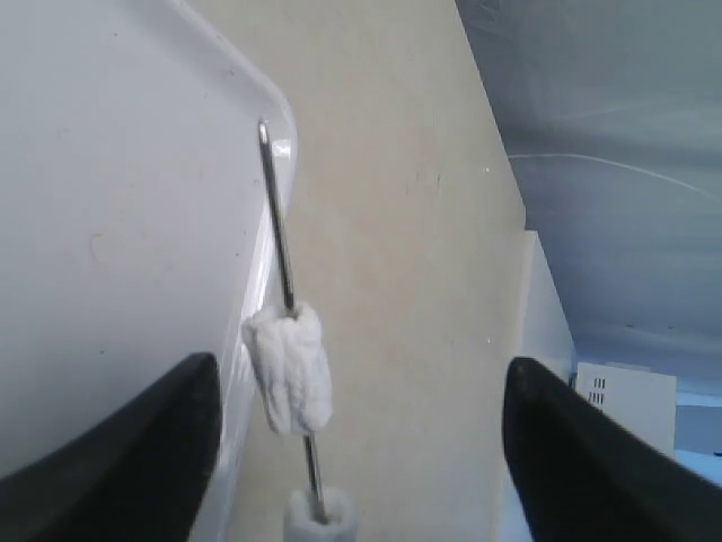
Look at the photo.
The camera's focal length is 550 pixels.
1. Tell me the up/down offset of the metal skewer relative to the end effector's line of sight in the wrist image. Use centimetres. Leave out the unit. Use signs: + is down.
-2.3
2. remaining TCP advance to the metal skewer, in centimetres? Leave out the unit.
18.3
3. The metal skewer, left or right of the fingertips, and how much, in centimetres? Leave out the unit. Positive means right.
-5.0
